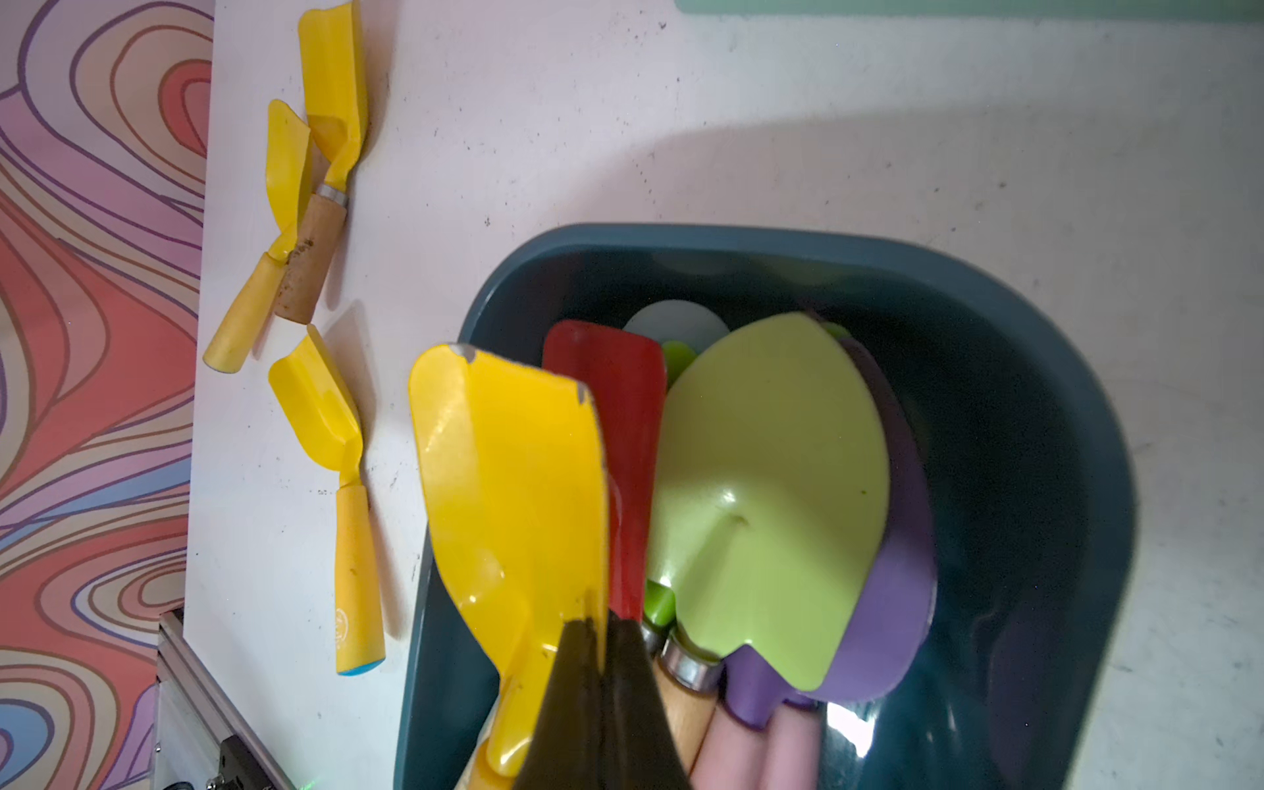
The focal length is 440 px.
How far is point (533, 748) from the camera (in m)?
0.063
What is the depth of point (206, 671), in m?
0.453
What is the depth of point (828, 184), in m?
0.151
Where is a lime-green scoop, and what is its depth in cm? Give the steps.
Pixel: (774, 475)
Opposite edges: (755, 648), (790, 314)
Span in the image = √((790 - 755)² + (648 - 314)²) = 336 px
Real span ≈ 9.0 cm
Distance from the camera = focal length × real span / span in the image = 440 × 9.0 / 336 = 11.8 cm
